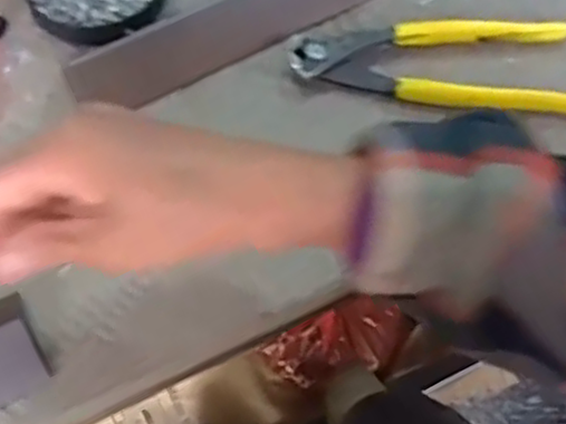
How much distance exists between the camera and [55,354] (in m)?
0.36

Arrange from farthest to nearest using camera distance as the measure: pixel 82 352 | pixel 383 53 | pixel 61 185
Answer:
pixel 383 53
pixel 82 352
pixel 61 185

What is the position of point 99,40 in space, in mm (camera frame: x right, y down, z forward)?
(-107, -100, 446)

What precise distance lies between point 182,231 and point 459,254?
102mm

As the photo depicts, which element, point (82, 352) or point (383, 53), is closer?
point (82, 352)

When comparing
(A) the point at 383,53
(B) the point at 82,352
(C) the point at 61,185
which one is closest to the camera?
(C) the point at 61,185

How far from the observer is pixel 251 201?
0.28 m

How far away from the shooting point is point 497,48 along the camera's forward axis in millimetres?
450

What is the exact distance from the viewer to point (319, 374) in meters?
1.02

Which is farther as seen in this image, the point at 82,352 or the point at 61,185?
the point at 82,352

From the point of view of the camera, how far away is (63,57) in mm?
443

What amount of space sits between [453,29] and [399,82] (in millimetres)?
49

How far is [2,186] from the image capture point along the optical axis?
279mm

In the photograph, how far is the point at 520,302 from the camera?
29.3cm

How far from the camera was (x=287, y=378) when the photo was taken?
1042 mm

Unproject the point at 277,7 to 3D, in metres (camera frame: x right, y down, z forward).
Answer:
(-0.003, -0.122, 0.455)

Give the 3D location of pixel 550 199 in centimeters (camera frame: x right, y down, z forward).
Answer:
(9.9, -0.5, 27.7)

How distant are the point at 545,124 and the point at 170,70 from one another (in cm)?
21.9

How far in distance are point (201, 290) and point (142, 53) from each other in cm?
15.1

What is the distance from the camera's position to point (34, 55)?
0.45 m

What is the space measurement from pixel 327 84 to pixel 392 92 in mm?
37

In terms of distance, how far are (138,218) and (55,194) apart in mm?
32
